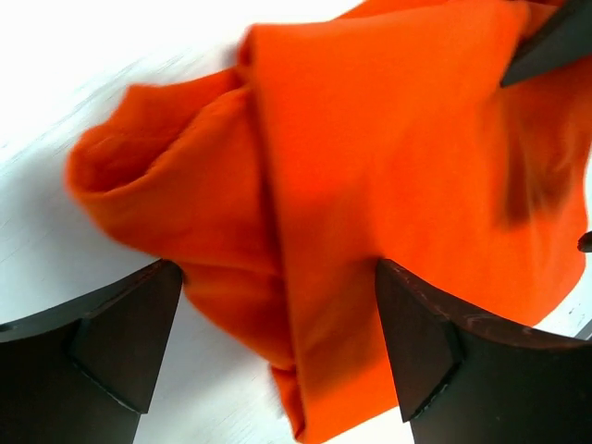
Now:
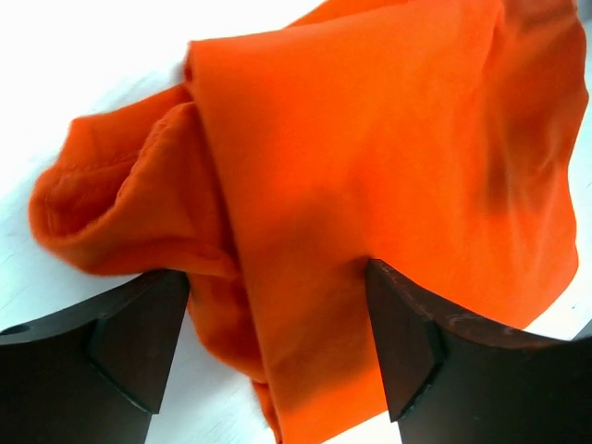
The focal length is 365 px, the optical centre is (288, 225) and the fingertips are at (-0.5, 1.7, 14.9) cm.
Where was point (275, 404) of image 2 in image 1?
[302, 390]
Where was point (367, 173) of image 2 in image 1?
[402, 168]
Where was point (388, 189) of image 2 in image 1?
[419, 184]
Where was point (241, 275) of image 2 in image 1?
[279, 256]
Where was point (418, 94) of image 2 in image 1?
[451, 92]
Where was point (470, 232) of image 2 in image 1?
[488, 232]
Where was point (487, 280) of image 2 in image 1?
[502, 277]
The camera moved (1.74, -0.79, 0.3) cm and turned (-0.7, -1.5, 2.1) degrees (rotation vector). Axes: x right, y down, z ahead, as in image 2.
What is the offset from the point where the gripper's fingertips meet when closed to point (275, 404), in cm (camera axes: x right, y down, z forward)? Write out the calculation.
Match in image 1: (302, 390)
Lens distortion: small
Corrected for the turn = (302, 390) rotated by (0.7, 1.5, -2.1) degrees = (317, 384)
Disparity in x = 317 - 275 = 42 px
Pixels from centre = 317 - 288 = 29 px
Depth = (focal length * move right - pixels from centre * move ahead) / disparity = (365 * 1.74 - 29 * 0.3) / 42 = (635.1 - 8.7) / 42 = 626.4 / 42 = 14.9 cm
Right of the camera = (x - centre x) * depth / focal length = (275 - 288) * 14.9 / 365 = -0.5 cm
Down from the camera = (y - centre y) * depth / focal length = (404 - 225) * 14.9 / 365 = 7.3 cm
From the fingertips = (right, down, depth) - fingertips = (-0.5, 7.3, 14.9) - (-0.5, 1.7, 14.9) = (0.0, 5.6, 0.0) cm
Is that point where the fingertips would close? no
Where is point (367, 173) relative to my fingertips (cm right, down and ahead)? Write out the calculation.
Match in image 1: (402, 168)
Lens distortion: small
Corrected for the turn = (402, 168) rotated by (0.7, 1.5, -2.1) degrees = (411, 159)
Disparity in x = 411 - 367 = 44 px
Pixels from centre = 411 - 288 = 123 px
Depth = (focal length * move right - pixels from centre * move ahead) / disparity = (365 * 1.74 - 123 * 0.3) / 44 = (635.1 - 36.9) / 44 = 598.2 / 44 = 13.6 cm
Right of the camera = (x - centre x) * depth / focal length = (367 - 288) * 13.6 / 365 = 2.9 cm
Down from the camera = (y - centre y) * depth / focal length = (173 - 225) * 13.6 / 365 = -1.9 cm
From the fingertips = (right, down, depth) - fingertips = (2.9, -1.9, 13.6) - (-0.5, 1.7, 14.9) = (3.4, -3.6, -1.3) cm
Is that point where the fingertips would close? no
